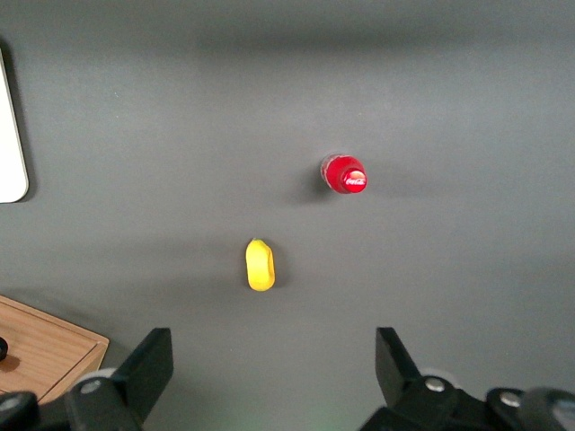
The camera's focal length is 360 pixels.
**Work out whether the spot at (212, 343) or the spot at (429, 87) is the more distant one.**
The spot at (212, 343)

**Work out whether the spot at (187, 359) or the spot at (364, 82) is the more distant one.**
The spot at (187, 359)

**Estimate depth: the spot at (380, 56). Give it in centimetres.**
54.3 cm

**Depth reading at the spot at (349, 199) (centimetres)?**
60.0 cm

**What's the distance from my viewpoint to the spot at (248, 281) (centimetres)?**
61.5 cm

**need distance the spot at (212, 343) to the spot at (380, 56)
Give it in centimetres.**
55.6 cm

